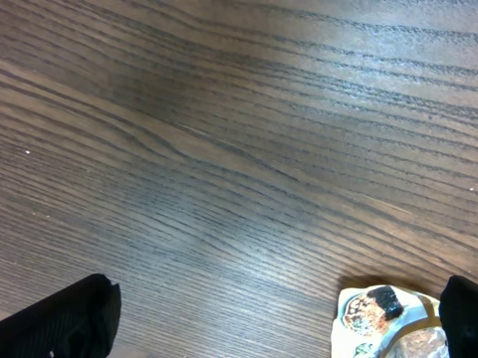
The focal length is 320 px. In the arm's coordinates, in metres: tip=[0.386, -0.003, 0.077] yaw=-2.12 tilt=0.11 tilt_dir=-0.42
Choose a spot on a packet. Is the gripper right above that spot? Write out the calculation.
Packet: pixel (385, 326)
Where the gripper would land: (270, 188)
Gap right in the picture ≈ 0.072 m
Gap up in the picture ≈ -0.087 m
Picture right, in the arm's axes = (cos(yaw), sin(yaw)) = (cos(-2.12), sin(-2.12)) = (-0.522, -0.853)
Picture up, in the arm's axes = (-sin(yaw), cos(yaw)) = (0.853, -0.522)
Move = gap right * picture right + gap up * picture up = 0.072 * (-0.522, -0.853) + (-0.087) * (0.853, -0.522) = (-0.112, -0.016) m
New position = tip + move = (0.386, -0.003) + (-0.112, -0.016) = (0.274, -0.019) m
Distance to move = sqrt((-0.112)^2 + (-0.016)^2) = 0.113 m
Lined up (within 0.02 m)? 0.113 >= 0.02, so no
